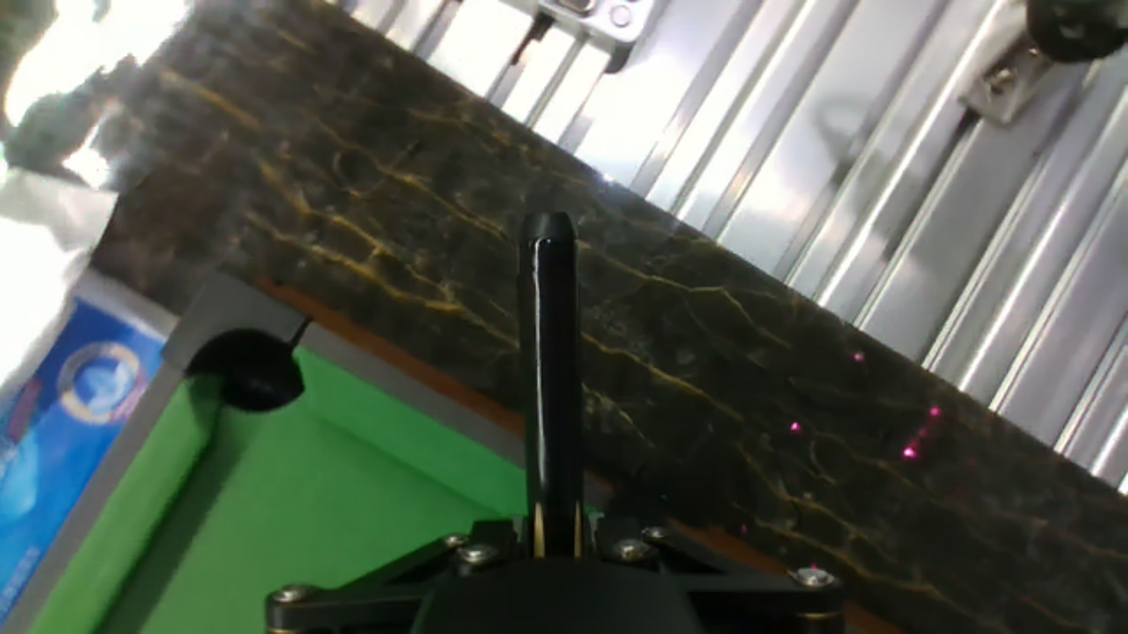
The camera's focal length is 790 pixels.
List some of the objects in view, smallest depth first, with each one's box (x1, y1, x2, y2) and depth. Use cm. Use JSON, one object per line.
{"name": "blue plastic package", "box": [0, 301, 164, 625], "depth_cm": 30.2}
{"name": "green mini pool table", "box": [4, 276, 525, 634], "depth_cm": 30.2}

